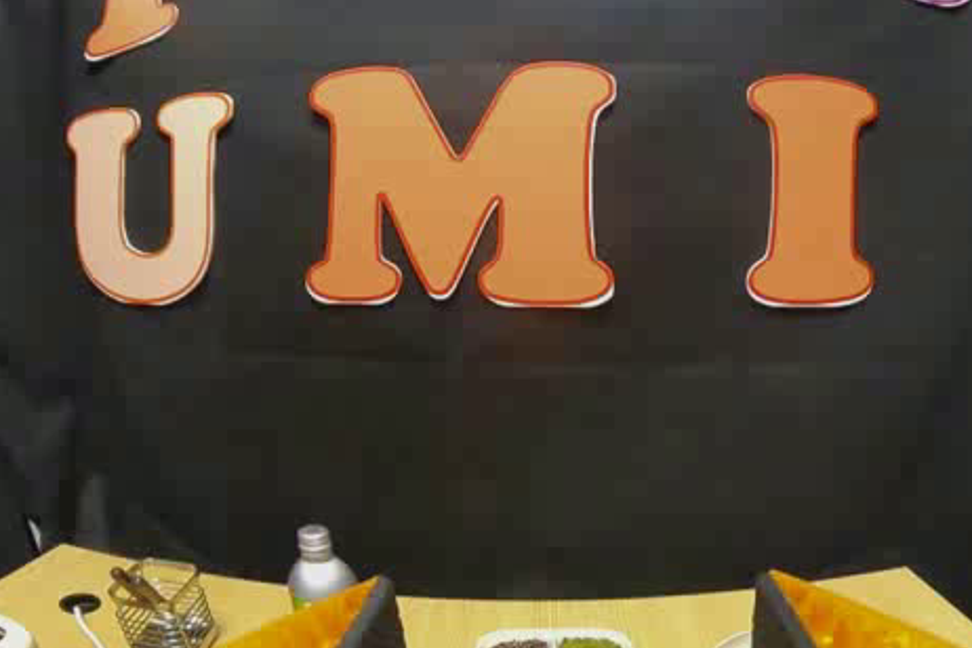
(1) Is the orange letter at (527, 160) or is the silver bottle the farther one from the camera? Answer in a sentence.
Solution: The orange letter is further away.
